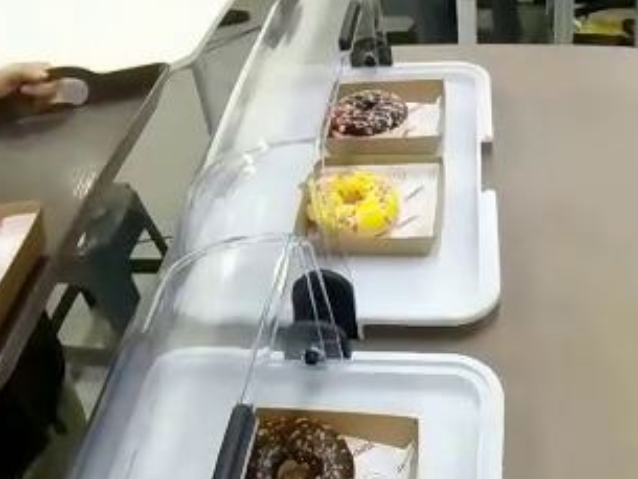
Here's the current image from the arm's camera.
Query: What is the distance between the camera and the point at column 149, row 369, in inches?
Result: About 25.3 in.
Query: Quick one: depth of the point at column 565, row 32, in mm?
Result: 2297 mm.
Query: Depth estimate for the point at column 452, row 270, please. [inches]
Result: Its depth is about 27.6 in.
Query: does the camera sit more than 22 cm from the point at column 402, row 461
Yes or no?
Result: Yes.
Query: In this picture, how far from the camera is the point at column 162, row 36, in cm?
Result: The camera is 124.4 cm from the point at column 162, row 36.
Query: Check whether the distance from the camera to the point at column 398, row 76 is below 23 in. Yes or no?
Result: No.
